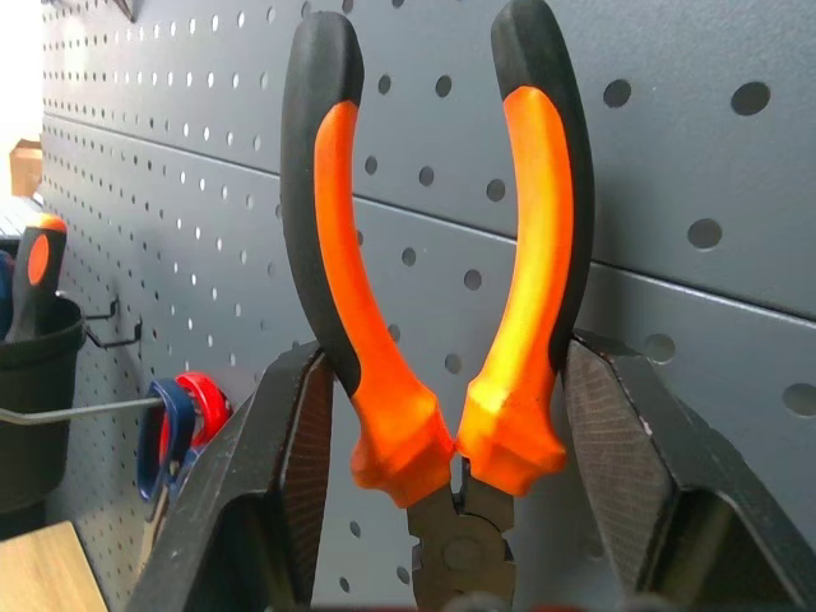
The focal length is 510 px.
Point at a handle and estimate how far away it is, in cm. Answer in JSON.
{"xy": [403, 451], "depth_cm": 8.7}
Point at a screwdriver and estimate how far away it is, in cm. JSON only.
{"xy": [41, 251], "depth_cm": 28.7}
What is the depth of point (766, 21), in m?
0.087
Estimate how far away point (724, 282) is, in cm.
9.4
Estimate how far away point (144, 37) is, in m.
0.276
